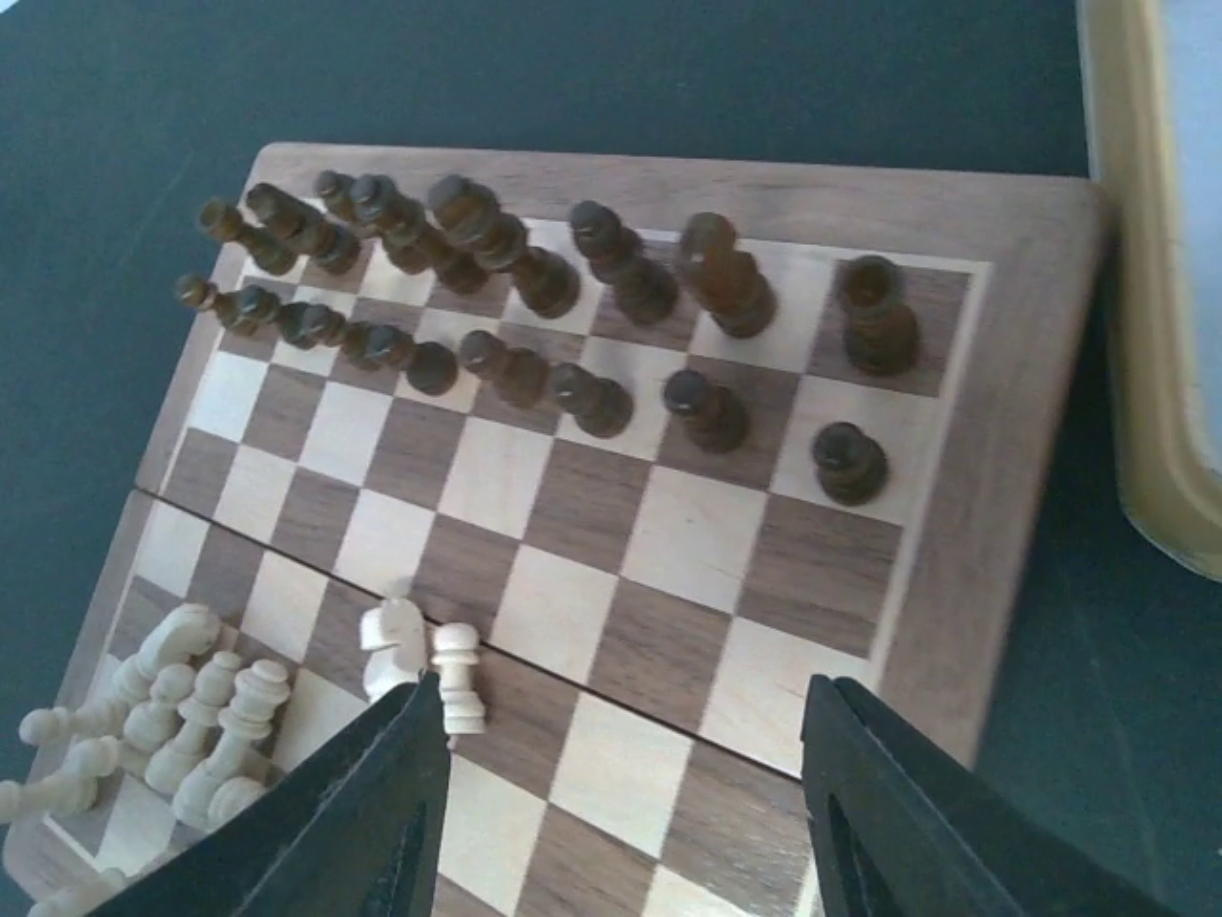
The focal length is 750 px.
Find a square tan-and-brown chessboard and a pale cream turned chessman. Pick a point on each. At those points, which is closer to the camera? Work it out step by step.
Square tan-and-brown chessboard: pixel (655, 587), depth ~ 18.2 cm
Pale cream turned chessman: pixel (260, 686), depth ~ 21.5 cm
Comparison: 18.2 < 21.5
Closer to the camera: square tan-and-brown chessboard
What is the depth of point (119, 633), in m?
0.266
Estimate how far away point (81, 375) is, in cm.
35.8
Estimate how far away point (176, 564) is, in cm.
26.0
